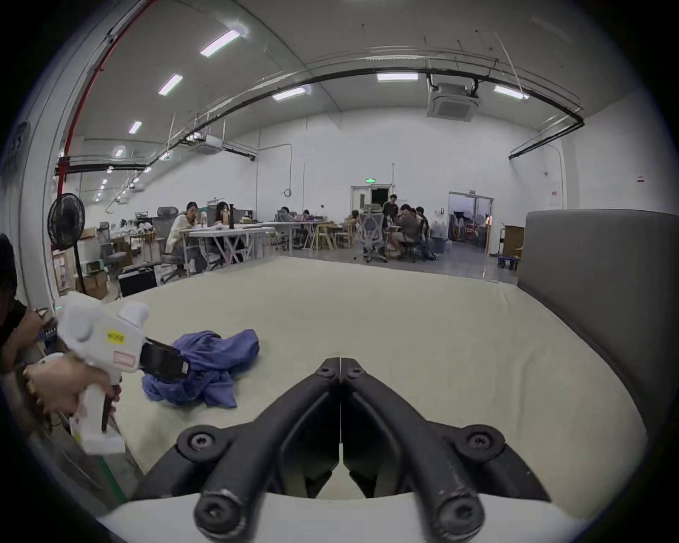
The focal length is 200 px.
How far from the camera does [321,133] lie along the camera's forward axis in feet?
22.068

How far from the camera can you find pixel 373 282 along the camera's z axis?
41.64 inches

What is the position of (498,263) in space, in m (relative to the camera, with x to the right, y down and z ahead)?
(4.553, -0.224, 4.571)

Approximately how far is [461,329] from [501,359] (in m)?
0.190

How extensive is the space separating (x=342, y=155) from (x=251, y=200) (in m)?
4.607

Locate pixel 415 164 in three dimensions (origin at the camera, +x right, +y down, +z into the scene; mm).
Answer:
(2629, -3729, 6046)

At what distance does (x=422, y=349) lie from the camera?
0.484 meters

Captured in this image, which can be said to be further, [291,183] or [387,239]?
[291,183]

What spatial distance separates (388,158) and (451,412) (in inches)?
296.34

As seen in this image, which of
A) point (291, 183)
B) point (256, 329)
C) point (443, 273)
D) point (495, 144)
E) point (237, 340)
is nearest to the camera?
point (237, 340)

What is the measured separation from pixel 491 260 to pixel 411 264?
3.374 metres

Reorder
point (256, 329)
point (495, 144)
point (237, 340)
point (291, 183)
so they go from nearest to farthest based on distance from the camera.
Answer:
1. point (237, 340)
2. point (256, 329)
3. point (495, 144)
4. point (291, 183)

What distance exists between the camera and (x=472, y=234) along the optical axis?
6083 millimetres

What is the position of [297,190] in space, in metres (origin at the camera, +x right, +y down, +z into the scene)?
(-1.710, -3.299, 7.614)

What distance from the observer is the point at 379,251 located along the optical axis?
4298 mm

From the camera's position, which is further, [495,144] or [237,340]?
[495,144]

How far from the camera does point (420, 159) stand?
5.929m

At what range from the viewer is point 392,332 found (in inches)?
22.57

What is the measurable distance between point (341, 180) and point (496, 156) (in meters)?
5.919

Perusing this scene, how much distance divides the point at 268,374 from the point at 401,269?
3.575 meters

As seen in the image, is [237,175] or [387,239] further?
[237,175]

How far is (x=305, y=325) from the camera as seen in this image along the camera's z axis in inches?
23.70

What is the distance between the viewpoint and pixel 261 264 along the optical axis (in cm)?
138.0
